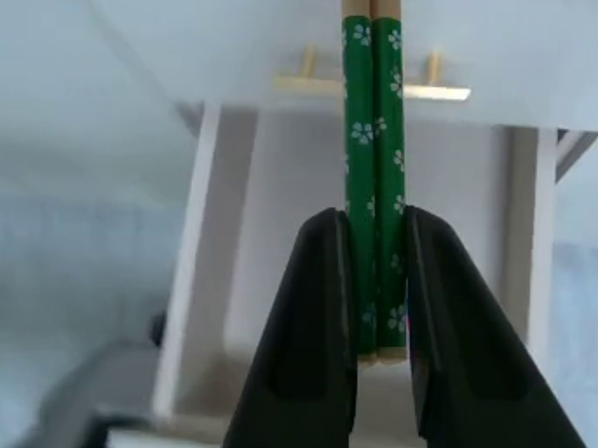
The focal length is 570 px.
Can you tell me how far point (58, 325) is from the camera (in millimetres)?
1100

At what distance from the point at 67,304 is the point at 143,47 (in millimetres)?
806

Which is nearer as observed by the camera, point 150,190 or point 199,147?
point 199,147

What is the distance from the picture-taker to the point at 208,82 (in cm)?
47.1

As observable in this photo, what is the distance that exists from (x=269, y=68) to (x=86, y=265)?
2.654 feet

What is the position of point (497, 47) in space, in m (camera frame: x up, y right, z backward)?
(0.115, 0.129, -0.365)

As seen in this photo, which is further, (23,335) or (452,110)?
(23,335)

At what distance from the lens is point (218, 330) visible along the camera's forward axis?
2.163 ft

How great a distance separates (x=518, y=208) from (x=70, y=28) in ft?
1.456

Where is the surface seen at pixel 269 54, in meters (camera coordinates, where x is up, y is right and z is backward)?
(0.121, -0.021, -0.411)

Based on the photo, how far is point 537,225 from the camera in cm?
51.5

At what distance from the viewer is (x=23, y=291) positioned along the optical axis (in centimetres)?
112.8

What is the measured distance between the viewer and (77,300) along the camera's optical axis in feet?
3.621

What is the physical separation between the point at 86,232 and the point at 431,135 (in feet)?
2.426

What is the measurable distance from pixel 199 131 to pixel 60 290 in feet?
2.203

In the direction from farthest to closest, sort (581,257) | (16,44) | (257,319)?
(581,257)
(257,319)
(16,44)

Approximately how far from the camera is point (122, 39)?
416mm

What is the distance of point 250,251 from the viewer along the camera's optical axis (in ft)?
2.281

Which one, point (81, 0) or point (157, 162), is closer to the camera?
point (81, 0)

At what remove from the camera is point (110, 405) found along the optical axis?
0.785m

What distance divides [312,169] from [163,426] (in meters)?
0.336

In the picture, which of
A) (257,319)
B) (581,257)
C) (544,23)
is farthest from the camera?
(581,257)

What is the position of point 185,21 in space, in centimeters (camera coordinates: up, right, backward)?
(13.4, -7.4, -38.4)
